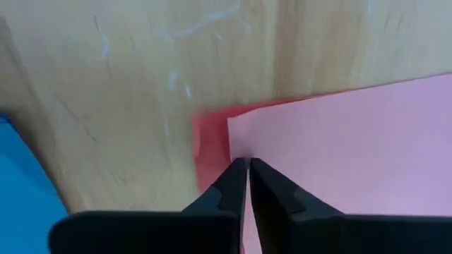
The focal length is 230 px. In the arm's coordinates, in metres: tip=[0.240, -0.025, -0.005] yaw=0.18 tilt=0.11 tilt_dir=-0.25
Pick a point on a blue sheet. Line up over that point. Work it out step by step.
Blue sheet: at (32, 207)
Where the gripper would land: (247, 164)
Error right in the picture ≈ -0.102 m
Error up in the picture ≈ -0.014 m
Picture right, in the arm's axes = (cos(yaw), sin(yaw)) = (cos(0.18), sin(0.18)) = (0.984, 0.179)
Picture up, in the arm's axes = (-sin(yaw), cos(yaw)) = (-0.179, 0.984)
Move = error right * picture right + error up * picture up = -0.102 * (0.984, 0.179) + (-0.014) * (-0.179, 0.984) = (-0.098, -0.032) m
Goal = tip + move = (0.240, -0.025) + (-0.098, -0.032) = (0.142, -0.057) m
Distance to move = sqrt((-0.098)^2 + (-0.032)^2) = 0.103 m
Already lined up (within 0.02 m)? 0.103 >= 0.02, so no
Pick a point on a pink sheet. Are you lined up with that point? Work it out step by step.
Pink sheet: at (358, 143)
Where the gripper would land: (247, 164)
Error right in the picture ≈ 0.057 m
Error up in the picture ≈ 0.008 m
Picture right, in the arm's axes = (cos(yaw), sin(yaw)) = (cos(0.18), sin(0.18)) = (0.984, 0.179)
Picture up, in the arm's axes = (-sin(yaw), cos(yaw)) = (-0.179, 0.984)
Move = error right * picture right + error up * picture up = 0.057 * (0.984, 0.179) + 0.008 * (-0.179, 0.984) = (0.055, 0.018) m
Goal = tip + move = (0.240, -0.025) + (0.055, 0.018) = (0.295, -0.007) m
Distance to move = sqrt(0.055^2 + 0.018^2) = 0.058 m
Lined up (within 0.02 m)? 0.058 >= 0.02, so no
